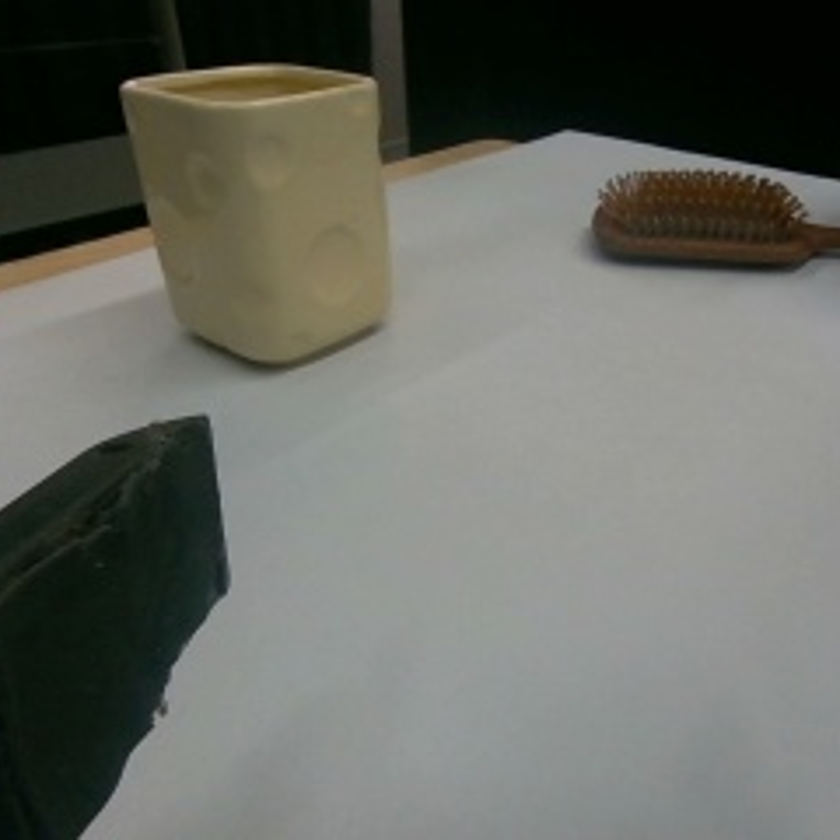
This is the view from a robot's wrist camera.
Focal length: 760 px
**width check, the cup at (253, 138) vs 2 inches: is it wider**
Yes

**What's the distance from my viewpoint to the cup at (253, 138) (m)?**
0.276 meters

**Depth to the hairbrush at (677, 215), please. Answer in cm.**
44.3 centimeters

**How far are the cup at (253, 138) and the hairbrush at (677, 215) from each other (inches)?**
9.9 inches

